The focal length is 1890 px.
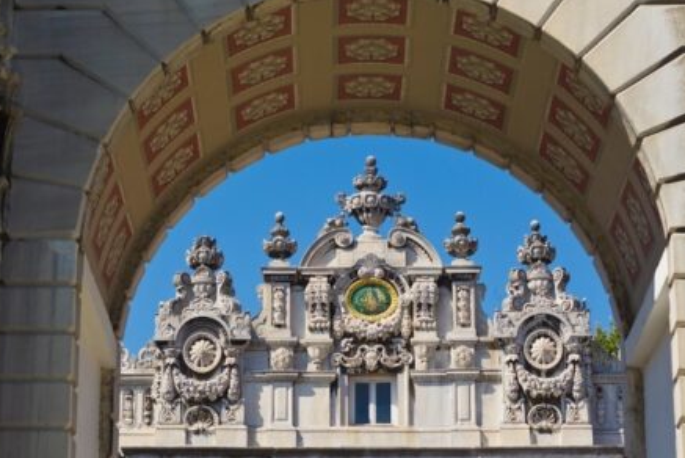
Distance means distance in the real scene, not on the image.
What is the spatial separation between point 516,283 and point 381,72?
3152cm

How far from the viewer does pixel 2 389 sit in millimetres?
15255

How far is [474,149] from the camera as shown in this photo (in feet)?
66.7

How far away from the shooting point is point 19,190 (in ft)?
51.5

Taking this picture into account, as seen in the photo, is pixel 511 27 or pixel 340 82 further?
pixel 340 82

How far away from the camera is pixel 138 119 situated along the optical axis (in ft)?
56.2

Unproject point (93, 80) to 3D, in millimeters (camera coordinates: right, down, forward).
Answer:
(-2100, -1248, 15999)

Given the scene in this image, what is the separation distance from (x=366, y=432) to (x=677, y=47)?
113 ft

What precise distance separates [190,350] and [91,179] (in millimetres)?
34507

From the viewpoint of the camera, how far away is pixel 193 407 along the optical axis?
49.6 m

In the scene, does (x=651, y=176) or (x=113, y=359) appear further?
(x=113, y=359)

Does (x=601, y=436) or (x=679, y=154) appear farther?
(x=601, y=436)

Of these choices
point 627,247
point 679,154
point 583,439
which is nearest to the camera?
point 679,154

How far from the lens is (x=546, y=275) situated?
5073cm

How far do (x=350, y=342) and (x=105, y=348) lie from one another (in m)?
32.1

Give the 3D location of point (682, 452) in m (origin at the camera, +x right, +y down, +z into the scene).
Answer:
(2.71, 1.78, 15.03)

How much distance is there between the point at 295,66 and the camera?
18933 millimetres

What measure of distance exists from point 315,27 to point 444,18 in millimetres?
1305

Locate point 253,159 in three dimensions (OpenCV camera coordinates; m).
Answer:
(-0.96, -0.75, 20.38)

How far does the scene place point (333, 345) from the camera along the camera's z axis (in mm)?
50354

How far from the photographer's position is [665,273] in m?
16.1

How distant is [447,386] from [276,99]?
30.9 meters

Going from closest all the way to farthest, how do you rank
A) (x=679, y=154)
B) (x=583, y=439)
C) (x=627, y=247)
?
1. (x=679, y=154)
2. (x=627, y=247)
3. (x=583, y=439)
